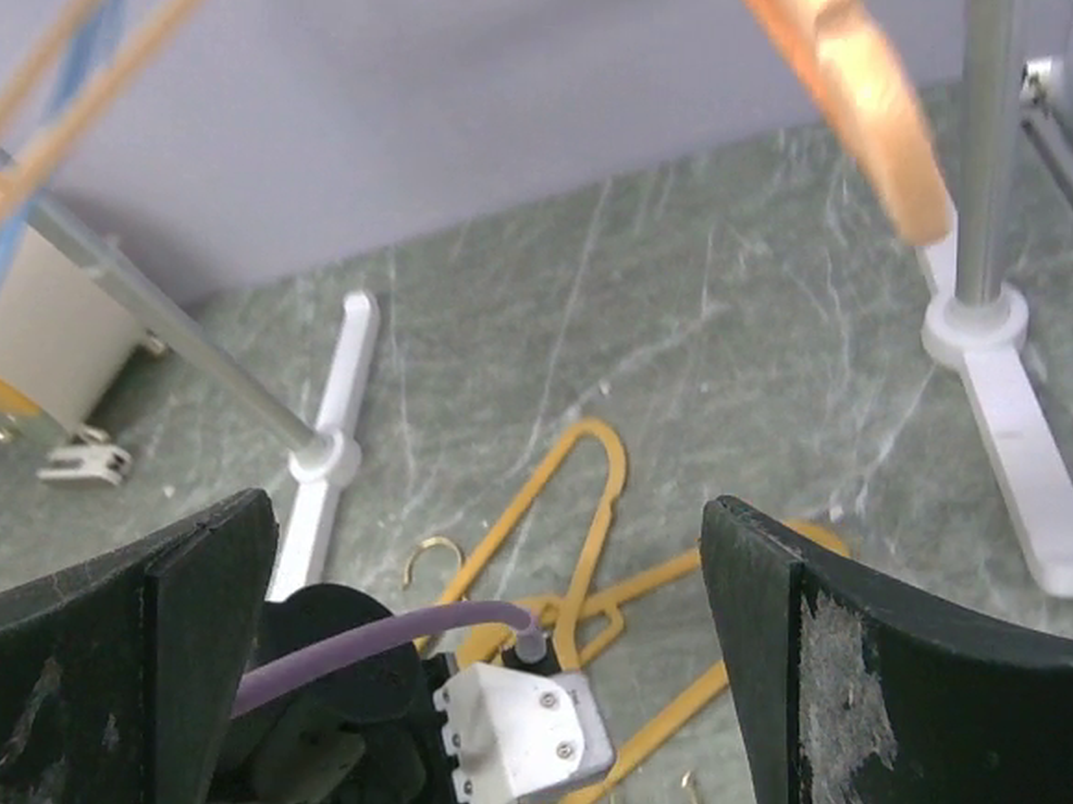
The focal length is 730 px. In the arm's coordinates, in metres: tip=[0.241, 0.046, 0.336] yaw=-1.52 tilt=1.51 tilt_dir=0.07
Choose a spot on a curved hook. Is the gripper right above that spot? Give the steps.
Curved hook: at (692, 788)
Spot straight below the gripper: (738, 775)
Offset right in the picture ≈ -0.025 m
Offset up in the picture ≈ -0.006 m
Picture right, in the arm's axes = (cos(yaw), sin(yaw)) = (cos(-1.52), sin(-1.52)) = (0.051, -0.999)
Picture up, in the arm's axes = (-sin(yaw), cos(yaw)) = (0.999, 0.051)
Move = offset right · picture right + offset up · picture up = -0.025 · (0.051, -0.999) + (-0.006) · (0.999, 0.051) = (-0.007, 0.025) m
New position = tip + move = (0.241, 0.046) + (-0.007, 0.025) = (0.234, 0.071) m
Distance to move = √((-0.007)² + 0.025²) = 0.026 m
Lined up (within 0.02 m)? 0.026 ≥ 0.02, so no
